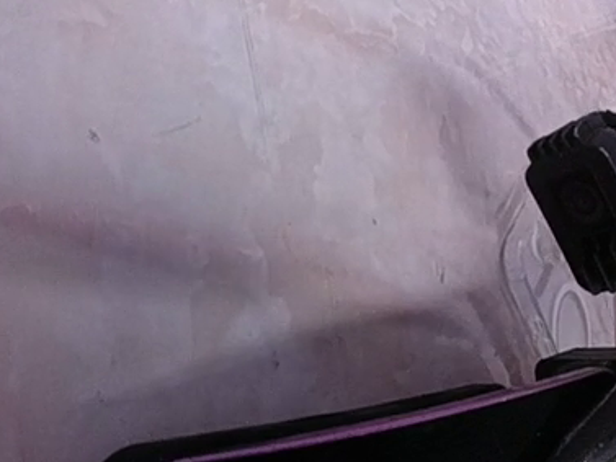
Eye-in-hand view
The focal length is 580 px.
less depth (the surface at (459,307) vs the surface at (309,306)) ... The surface at (309,306)
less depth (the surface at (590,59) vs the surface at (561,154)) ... The surface at (561,154)
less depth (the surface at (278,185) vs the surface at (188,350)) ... The surface at (188,350)
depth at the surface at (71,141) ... 11.5 centimeters
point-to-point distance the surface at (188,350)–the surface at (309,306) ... 3.9 centimeters
